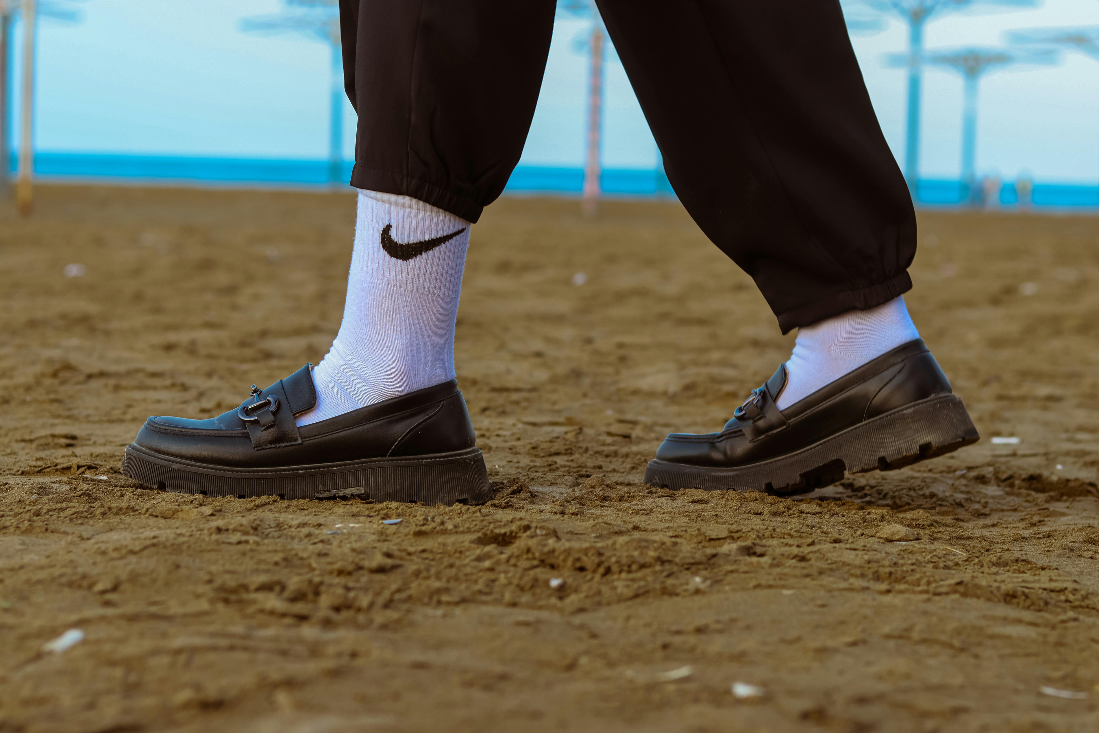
The white crew sock located at <392, 308> has a width of 0.083 metres.
A grasp on the black leather loafer located at <316, 449> requires a jaw opening of about 0.101 metres.
The longest visible dimension of the black leather loafer located at <316, 449> is 0.266 metres.
